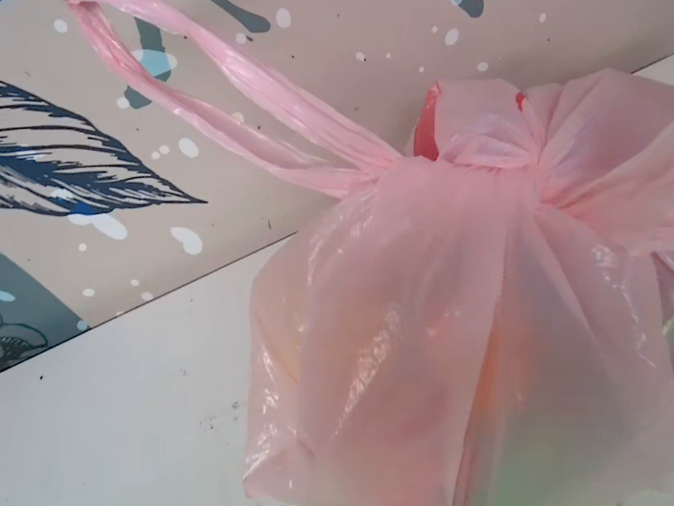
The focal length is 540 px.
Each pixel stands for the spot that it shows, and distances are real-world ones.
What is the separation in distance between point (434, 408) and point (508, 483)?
0.051m

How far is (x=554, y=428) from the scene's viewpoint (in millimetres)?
211

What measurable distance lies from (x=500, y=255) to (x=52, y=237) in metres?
0.343

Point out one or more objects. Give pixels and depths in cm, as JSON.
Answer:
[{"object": "plastic bag", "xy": [461, 333], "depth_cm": 21.2}, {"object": "knot", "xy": [488, 151], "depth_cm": 22.4}]

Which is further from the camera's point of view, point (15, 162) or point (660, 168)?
point (15, 162)

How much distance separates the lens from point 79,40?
33.9 centimetres

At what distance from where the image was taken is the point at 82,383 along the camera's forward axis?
0.433 meters

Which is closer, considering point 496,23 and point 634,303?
point 634,303

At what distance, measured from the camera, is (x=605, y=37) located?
1.304 ft

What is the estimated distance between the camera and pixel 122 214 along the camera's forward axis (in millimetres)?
423

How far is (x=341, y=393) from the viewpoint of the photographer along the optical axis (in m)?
0.220

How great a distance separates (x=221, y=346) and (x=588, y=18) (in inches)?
13.64

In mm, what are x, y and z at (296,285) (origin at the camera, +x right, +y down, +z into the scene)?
(-16, 14, 243)

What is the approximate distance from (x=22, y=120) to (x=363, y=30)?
21.9 centimetres

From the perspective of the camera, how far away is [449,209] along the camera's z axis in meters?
0.217

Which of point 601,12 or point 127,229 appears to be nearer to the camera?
point 601,12

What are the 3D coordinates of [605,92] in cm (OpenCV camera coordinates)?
(12.0, -6.6, 23.4)

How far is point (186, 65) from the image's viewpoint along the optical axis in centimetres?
36.0
